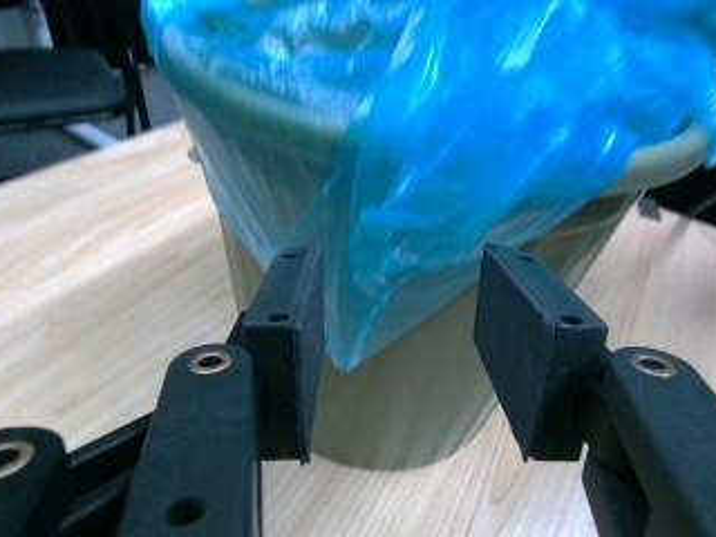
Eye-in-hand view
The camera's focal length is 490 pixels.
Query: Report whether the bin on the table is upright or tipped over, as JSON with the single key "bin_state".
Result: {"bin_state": "upright"}
Query: closer one? pixel 81,464 / pixel 173,68
Result: Pixel 81,464
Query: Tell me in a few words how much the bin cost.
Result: Can't tell from the photo.
Query: In terms of distance to the camera, which is greater: pixel 484,509 or the blue bin liner at pixel 511,146?
Result: Pixel 484,509
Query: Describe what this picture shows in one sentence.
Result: A robot gripper's two dark jaws are open in front of a greenish-beige bin with a blue plastic liner draped over its rim, standing on a light wood-look surface with a black chair in the background.
